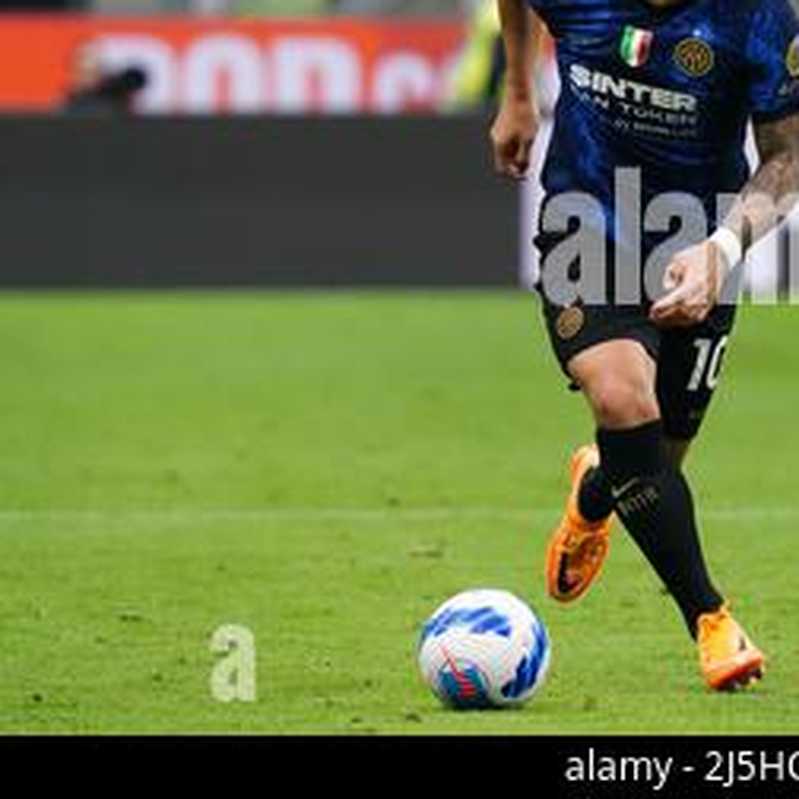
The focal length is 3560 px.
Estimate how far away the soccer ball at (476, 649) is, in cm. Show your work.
Endpoints: (416, 646), (551, 646)
Real span ≈ 32.7 cm
Span in pixels = 551 - 416 = 135 px
Distance from the camera = focal length * real span / span in pixels = 3560 * 32.7 / 135 = 862.3 cm
